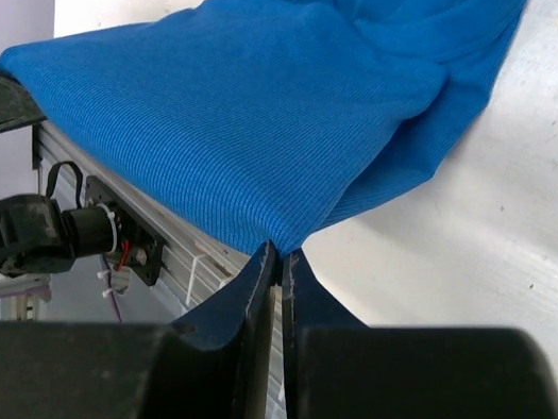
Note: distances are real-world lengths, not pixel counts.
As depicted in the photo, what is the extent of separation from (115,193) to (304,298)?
20.32 inches

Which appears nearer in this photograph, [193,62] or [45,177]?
[193,62]

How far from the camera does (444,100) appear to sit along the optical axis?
0.225 metres

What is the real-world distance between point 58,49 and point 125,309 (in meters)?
0.445

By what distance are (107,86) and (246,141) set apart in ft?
0.229

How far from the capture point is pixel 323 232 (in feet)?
1.024

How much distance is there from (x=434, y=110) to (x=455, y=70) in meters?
0.024

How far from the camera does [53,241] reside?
45.8 cm

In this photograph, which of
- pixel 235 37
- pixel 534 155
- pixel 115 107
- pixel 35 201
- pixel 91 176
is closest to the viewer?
pixel 115 107

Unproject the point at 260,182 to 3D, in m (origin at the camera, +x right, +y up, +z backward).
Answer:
(-0.006, 0.009, -0.146)

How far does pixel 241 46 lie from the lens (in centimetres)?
23.1

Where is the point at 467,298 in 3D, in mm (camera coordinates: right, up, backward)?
(111, -52, -239)

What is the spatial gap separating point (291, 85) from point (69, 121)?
0.342 feet

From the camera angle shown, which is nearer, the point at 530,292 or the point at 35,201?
the point at 530,292

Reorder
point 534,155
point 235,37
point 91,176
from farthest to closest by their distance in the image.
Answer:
1. point 91,176
2. point 235,37
3. point 534,155

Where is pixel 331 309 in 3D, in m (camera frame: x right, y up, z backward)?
(0.011, -0.021, -0.086)

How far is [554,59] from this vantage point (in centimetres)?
19.4

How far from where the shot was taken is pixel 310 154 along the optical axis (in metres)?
0.161

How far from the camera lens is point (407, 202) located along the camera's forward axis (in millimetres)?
259

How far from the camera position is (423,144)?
0.726 ft

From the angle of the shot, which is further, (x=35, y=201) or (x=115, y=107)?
(x=35, y=201)

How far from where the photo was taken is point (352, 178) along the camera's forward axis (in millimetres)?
159

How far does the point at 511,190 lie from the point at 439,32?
0.093m
